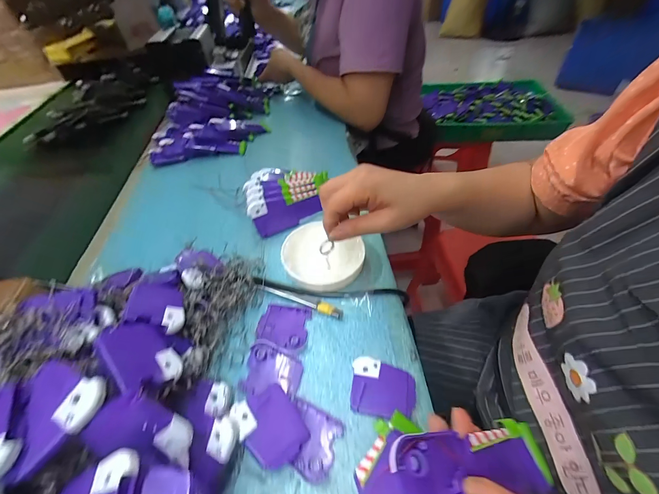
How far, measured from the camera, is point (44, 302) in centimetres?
25.5

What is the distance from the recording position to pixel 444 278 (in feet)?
3.813

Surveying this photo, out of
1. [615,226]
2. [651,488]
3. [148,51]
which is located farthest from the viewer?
[148,51]

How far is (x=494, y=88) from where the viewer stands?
125.1cm

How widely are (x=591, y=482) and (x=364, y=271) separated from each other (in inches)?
10.51

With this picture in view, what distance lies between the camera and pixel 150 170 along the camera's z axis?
1.803ft

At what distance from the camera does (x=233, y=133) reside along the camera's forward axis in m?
0.596

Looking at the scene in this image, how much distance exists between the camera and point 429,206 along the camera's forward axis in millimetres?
286

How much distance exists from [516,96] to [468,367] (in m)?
1.230

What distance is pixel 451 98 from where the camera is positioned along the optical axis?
1.188 metres

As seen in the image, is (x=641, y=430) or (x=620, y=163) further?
(x=620, y=163)

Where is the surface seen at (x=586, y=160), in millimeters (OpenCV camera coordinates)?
(239, -81, 272)

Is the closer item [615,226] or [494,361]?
[615,226]

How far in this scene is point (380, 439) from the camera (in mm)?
252

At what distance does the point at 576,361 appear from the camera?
0.225 m

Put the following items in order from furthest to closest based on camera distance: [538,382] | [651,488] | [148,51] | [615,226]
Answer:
[148,51] → [538,382] → [615,226] → [651,488]

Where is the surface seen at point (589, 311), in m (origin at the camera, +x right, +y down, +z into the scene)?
(0.199, 0.050, 0.223)

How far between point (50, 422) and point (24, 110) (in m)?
0.992

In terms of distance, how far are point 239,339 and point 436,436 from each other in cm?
22.3

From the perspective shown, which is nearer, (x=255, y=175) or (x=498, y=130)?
(x=255, y=175)

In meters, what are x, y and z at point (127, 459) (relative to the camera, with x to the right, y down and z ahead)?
(-0.128, 0.135, 0.185)

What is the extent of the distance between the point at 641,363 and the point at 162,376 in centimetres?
34.5

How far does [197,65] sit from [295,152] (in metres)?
0.324
